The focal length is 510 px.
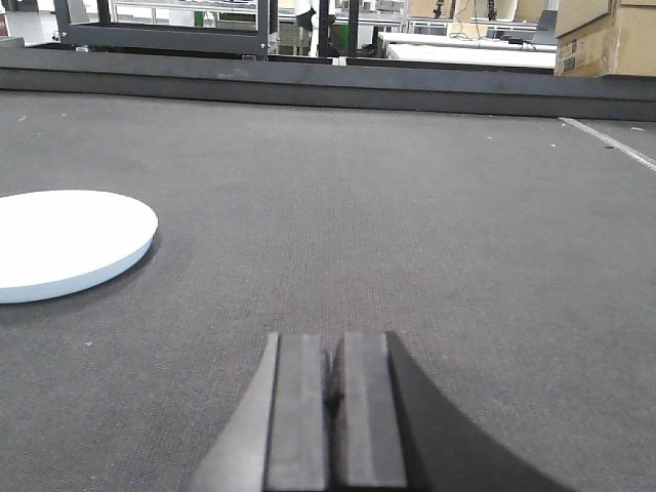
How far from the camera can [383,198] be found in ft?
1.954

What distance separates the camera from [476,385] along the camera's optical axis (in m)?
0.316

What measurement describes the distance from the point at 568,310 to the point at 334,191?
0.300 meters

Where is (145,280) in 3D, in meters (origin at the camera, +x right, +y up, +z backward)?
(-0.144, -0.041, -0.404)

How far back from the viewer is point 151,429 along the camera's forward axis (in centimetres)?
27.2

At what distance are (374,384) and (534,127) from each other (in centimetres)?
96.0

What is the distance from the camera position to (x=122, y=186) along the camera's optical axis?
0.590 metres

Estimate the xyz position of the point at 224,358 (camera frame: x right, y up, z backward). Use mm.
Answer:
(-65, -83, -325)

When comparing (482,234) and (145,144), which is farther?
(145,144)

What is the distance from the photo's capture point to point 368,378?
0.326 ft

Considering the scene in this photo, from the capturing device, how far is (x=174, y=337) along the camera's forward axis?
0.339m

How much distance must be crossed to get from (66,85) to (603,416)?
41.62 inches

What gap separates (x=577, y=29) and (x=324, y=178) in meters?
0.820

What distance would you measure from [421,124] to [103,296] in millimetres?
702

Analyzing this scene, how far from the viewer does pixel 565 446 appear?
0.907 feet

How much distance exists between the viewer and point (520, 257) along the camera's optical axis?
471mm

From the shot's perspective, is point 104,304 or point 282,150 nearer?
point 104,304

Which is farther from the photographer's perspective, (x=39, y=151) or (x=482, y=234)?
(x=39, y=151)

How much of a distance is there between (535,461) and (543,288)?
0.186 metres

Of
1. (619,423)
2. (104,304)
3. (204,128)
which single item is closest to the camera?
(619,423)

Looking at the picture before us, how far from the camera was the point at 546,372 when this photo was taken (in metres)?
0.329

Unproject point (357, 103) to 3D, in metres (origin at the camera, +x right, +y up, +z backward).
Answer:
(0.060, 0.256, -1.026)

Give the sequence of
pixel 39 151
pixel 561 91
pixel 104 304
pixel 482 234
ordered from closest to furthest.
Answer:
pixel 104 304
pixel 482 234
pixel 39 151
pixel 561 91
